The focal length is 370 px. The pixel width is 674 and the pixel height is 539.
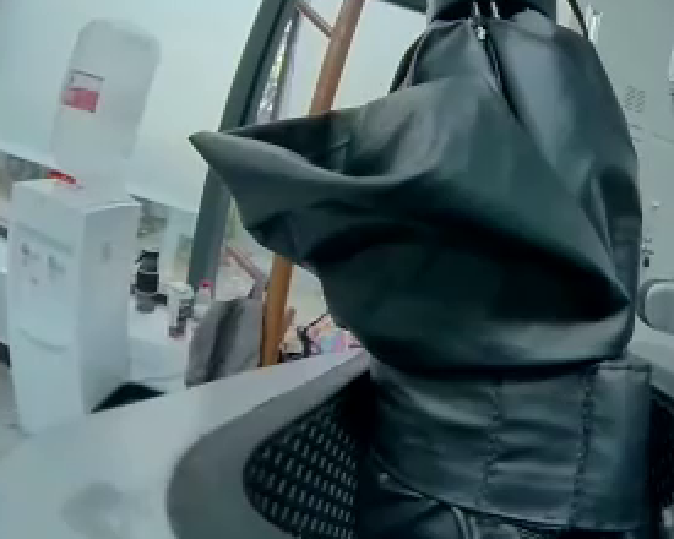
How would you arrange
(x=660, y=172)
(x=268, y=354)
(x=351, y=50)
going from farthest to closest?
(x=351, y=50) → (x=660, y=172) → (x=268, y=354)

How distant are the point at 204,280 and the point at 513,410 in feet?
5.159

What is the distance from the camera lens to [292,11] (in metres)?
1.326

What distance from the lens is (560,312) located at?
0.072m

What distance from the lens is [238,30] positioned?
1378 millimetres

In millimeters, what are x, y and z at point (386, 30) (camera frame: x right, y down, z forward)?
(144, -982, 1347)

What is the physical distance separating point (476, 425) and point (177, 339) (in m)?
1.498

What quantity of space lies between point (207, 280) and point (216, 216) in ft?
0.819

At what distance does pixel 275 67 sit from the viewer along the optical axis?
1413 millimetres

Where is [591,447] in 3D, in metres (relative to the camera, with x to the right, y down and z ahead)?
(0.051, 0.043, 0.069)

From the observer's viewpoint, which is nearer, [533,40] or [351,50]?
[533,40]

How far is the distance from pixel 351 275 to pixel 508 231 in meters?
0.040

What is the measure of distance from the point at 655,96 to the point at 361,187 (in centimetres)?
102.1

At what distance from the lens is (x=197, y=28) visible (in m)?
1.399

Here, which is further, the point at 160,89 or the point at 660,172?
the point at 160,89

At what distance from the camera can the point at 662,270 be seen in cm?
73.5

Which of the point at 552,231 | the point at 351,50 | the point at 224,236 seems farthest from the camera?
the point at 224,236

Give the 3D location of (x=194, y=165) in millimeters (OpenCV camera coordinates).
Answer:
(-593, -393, 1541)

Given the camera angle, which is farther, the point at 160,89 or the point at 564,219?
the point at 160,89

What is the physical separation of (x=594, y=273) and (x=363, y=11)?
1.659 metres

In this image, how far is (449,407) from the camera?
83mm

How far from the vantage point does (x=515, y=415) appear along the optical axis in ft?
0.249

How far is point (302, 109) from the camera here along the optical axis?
1484 millimetres
